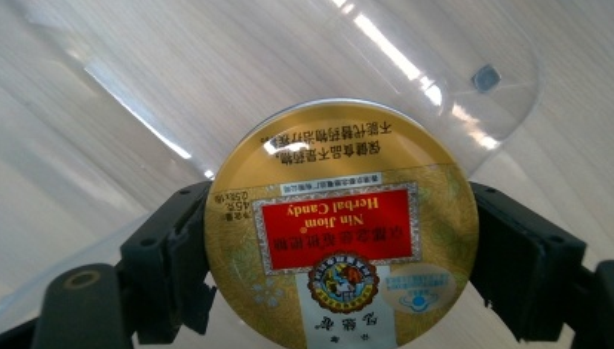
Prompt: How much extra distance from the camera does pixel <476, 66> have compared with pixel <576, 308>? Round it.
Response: around 9 centimeters

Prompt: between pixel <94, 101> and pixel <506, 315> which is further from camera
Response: pixel <94, 101>

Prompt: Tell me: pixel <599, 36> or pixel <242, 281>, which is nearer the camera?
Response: pixel <242, 281>

